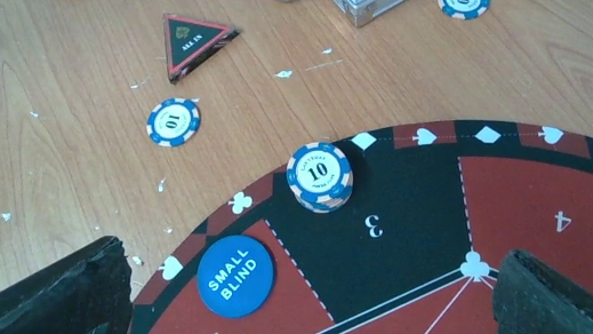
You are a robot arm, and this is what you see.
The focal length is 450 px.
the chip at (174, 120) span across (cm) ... 4.1
